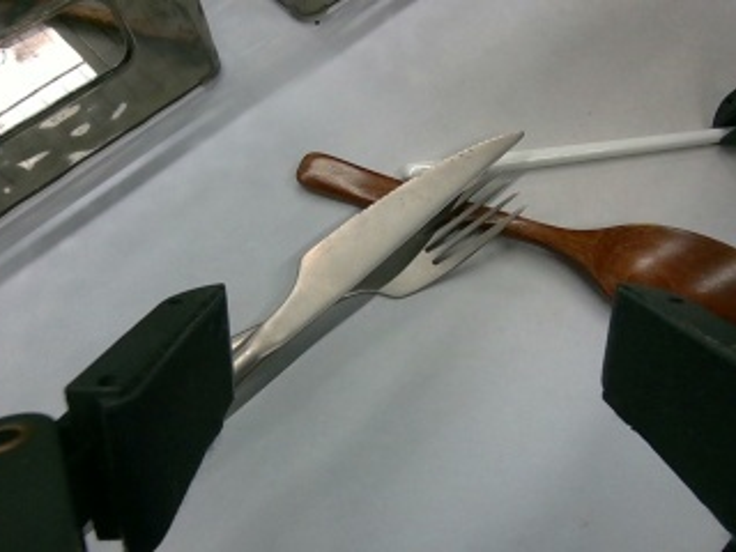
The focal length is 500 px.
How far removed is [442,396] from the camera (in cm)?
17.6

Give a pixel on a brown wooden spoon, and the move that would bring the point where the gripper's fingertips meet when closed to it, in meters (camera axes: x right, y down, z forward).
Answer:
(686, 265), offset (0.103, -0.011, 0.063)

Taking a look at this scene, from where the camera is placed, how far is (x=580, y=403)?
0.175 metres

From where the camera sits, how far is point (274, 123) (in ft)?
0.712

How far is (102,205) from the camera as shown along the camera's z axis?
203mm

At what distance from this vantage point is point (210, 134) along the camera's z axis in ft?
0.705

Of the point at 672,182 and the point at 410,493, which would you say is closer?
the point at 410,493

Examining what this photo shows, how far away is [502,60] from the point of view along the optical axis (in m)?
0.229

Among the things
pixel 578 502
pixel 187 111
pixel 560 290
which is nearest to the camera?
pixel 578 502

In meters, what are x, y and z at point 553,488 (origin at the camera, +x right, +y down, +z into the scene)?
(0.062, 0.071, 0.165)

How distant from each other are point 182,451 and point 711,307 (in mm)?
175

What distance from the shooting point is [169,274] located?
7.58 inches

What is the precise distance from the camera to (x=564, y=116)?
218 mm

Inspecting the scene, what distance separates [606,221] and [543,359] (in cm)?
6.5

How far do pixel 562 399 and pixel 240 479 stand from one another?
0.114 meters

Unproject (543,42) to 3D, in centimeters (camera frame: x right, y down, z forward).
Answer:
(8.3, -11.0, 23.3)

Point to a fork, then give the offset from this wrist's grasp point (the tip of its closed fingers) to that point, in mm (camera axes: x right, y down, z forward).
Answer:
[461, 231], offset (24, -25, 80)

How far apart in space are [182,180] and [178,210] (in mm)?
14

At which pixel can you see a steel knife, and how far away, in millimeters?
[387, 224], 181 millimeters
